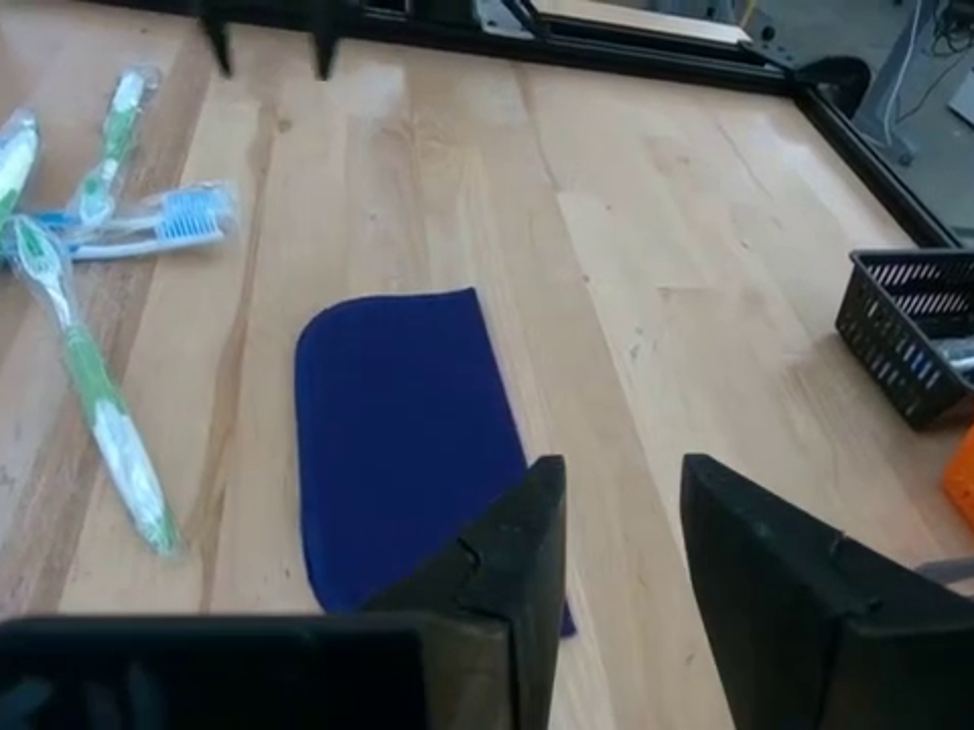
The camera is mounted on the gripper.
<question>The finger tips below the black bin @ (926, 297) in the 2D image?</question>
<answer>Yes.</answer>
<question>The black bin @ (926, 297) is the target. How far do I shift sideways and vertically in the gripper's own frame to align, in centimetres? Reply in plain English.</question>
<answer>You'd move 23.6 centimeters right and 5.3 centimeters down.</answer>
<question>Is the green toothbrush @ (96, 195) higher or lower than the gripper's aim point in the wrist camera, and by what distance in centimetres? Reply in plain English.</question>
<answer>I'd say 2.2 centimeters up.</answer>
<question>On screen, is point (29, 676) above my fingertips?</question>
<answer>No.</answer>
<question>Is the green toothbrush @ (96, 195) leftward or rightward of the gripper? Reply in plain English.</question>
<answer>Left, no doubt.</answer>
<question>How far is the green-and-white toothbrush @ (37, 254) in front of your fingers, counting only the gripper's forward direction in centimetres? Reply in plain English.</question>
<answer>20.9 centimeters ahead.</answer>
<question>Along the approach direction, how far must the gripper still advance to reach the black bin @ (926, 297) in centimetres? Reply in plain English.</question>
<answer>Approx. 33.3 centimeters.</answer>
